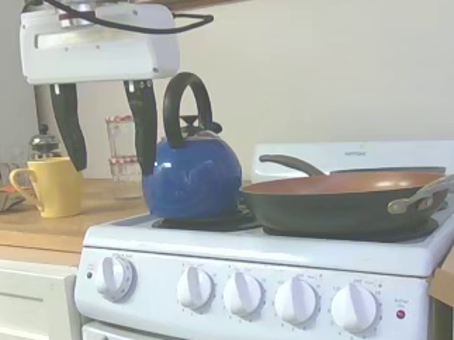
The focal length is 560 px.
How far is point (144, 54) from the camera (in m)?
0.540
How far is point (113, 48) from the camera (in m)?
0.557
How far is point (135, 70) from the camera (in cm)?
55.0
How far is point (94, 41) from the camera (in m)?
0.567
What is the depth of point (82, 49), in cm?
57.7
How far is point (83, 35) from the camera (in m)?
0.575
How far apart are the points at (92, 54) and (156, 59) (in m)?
0.085
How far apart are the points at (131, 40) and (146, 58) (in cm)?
2.5
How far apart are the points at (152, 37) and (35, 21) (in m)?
0.161
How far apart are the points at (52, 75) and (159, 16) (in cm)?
15.3
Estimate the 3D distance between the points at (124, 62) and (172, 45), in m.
0.051
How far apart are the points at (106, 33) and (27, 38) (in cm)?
11.3
